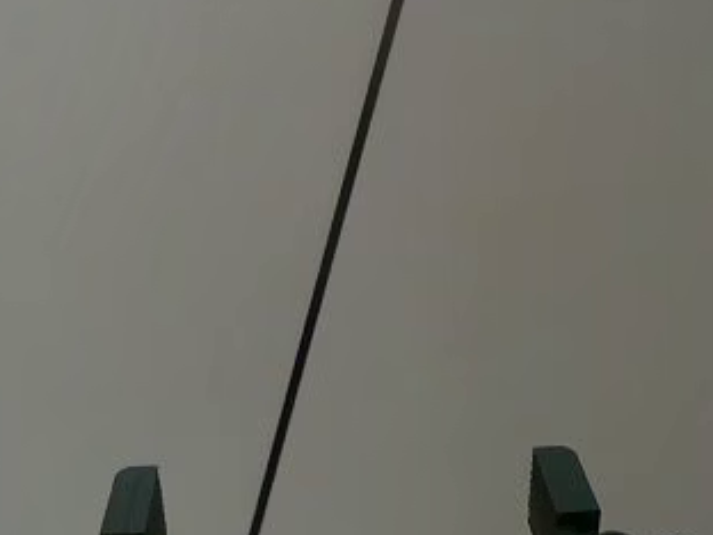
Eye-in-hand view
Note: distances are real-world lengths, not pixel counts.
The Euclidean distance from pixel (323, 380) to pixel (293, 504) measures 5.2 cm.
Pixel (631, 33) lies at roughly 29.8 cm from the camera.
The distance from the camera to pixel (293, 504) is 34.8 cm.
